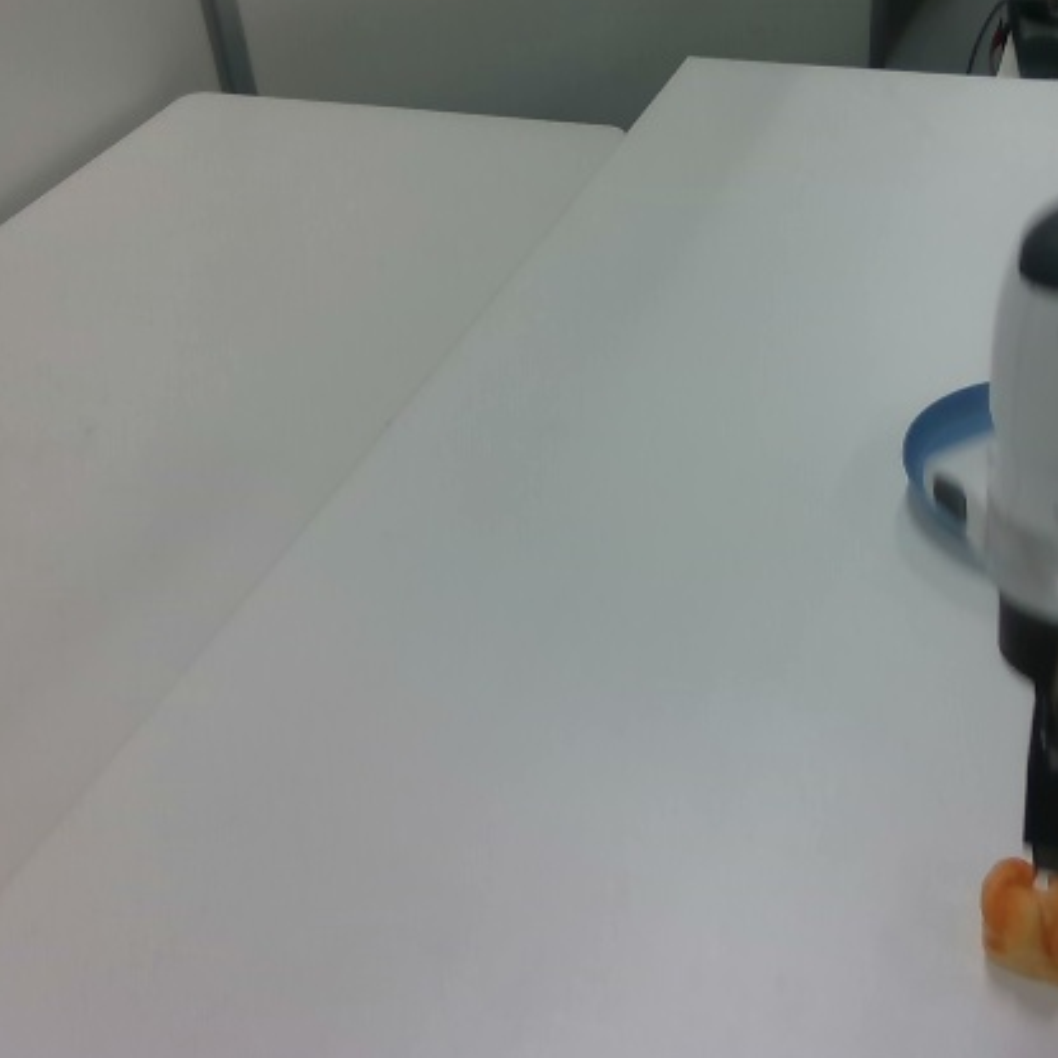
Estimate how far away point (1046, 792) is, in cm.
70.9
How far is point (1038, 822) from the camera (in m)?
0.719
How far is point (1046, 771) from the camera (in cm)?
70.6
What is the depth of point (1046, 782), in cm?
70.7
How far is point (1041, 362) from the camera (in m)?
0.614
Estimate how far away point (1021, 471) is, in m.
0.657
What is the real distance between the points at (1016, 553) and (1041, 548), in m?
0.016
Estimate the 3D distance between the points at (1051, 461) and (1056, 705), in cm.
14.2
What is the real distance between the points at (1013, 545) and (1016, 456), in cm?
4.4
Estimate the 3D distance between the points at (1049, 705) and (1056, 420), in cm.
16.4
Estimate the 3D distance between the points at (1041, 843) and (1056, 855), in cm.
0.9
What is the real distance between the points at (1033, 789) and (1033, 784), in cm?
0.3
